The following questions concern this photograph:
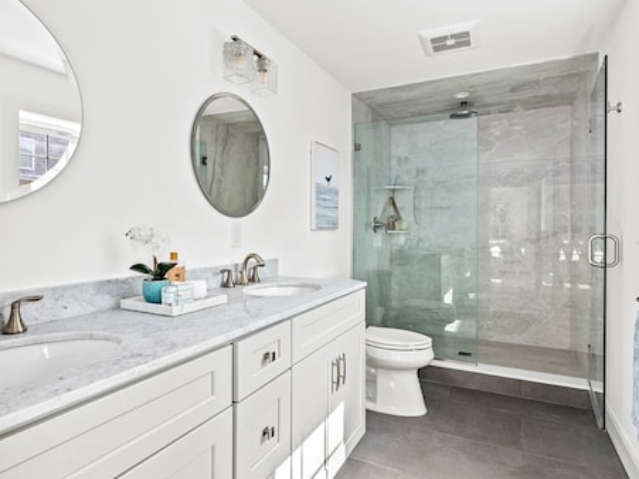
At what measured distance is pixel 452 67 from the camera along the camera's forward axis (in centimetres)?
285

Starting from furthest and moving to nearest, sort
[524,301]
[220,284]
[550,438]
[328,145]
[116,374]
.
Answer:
[524,301]
[328,145]
[550,438]
[220,284]
[116,374]

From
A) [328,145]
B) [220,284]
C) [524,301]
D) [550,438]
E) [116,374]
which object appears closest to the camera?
[116,374]

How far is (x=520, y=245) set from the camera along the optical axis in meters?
3.63

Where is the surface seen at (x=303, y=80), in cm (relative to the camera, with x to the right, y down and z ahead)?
(-10, -105, 268)

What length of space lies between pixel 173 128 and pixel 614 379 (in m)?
2.54

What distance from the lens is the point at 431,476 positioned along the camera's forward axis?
78.1 inches

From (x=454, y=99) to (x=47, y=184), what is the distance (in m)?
3.05

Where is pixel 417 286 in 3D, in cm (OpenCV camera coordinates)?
(82, 39, 348)

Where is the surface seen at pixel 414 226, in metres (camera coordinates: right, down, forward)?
(0.81, -0.12, 3.55)

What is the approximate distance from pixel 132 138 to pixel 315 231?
1.51 metres

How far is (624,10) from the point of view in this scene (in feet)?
6.70

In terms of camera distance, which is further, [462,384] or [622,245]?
[462,384]

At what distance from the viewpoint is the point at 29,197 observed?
1.18 meters

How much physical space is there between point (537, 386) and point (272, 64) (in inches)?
107

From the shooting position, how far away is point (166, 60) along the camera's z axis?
1.63 metres

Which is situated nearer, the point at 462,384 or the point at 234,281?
the point at 234,281

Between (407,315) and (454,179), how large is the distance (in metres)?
1.20

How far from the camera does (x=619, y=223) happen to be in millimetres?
2104

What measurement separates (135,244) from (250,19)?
4.53ft

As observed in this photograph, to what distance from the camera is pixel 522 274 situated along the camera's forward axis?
3.64 meters

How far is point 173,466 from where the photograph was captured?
0.97 metres

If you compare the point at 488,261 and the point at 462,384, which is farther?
the point at 488,261
